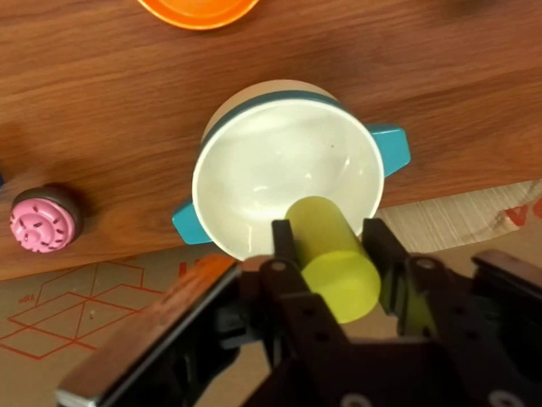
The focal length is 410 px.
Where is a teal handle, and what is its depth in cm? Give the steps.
Pixel: (387, 133)
Endpoints: (383, 124), (400, 169)
Apparent span = √((400 - 383)² + (169 - 124)²) = 48 px
Real span ≈ 3.2 cm
Distance from the camera = focal length · real span / apparent span = 410 · 3.2 / 48 = 27.3 cm
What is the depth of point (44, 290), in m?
0.384
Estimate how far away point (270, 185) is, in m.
0.330
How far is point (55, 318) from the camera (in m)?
0.359
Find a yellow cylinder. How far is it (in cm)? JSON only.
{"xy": [340, 273], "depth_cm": 12.4}
